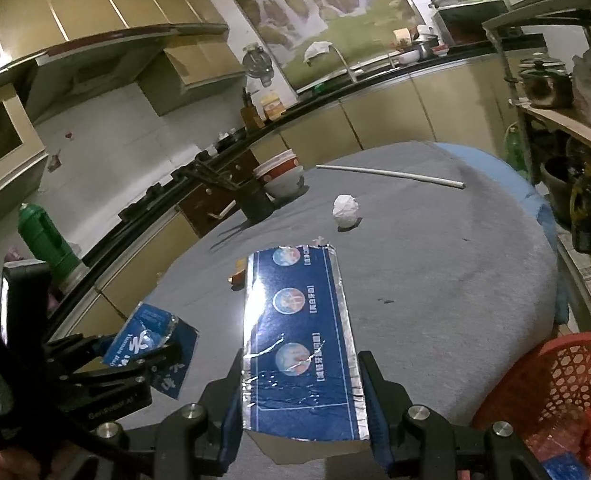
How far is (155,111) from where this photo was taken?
165.0 cm

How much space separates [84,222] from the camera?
1152mm

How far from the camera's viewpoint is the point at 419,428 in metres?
0.063

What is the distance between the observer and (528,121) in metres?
1.041

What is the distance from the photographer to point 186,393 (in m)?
0.321

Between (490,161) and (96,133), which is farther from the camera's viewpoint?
(96,133)

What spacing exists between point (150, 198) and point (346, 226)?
998 millimetres

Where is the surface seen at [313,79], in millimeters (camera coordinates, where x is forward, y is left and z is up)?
(1998, -131, 1239)

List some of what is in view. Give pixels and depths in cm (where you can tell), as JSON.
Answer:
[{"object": "red basket", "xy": [581, 372]}, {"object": "counter", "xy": [462, 286], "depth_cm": 24.9}, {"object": "longer blue carton strip", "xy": [301, 338], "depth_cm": 10.7}]

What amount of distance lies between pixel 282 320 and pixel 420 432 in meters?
0.069

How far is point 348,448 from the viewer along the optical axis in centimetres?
7.9

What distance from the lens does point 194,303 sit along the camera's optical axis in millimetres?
527

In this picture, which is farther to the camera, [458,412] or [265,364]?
[458,412]

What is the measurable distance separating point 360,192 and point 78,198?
4.381 ft

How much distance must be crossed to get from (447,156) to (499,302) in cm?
39.9

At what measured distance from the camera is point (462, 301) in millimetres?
234

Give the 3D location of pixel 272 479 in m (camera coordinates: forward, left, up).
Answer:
(0.177, 0.021, -0.193)
